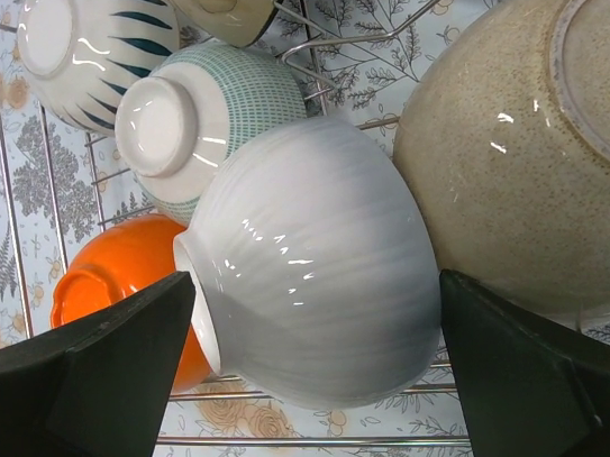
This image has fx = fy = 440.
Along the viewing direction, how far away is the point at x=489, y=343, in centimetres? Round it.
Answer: 10 centimetres
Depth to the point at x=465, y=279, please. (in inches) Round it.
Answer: 5 inches
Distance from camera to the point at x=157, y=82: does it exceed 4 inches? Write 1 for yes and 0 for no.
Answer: 1
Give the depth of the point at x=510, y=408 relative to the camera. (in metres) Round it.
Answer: 0.09 metres
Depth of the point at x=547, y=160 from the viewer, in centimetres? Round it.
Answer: 10 centimetres
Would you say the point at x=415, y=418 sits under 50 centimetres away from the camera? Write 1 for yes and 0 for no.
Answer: 1
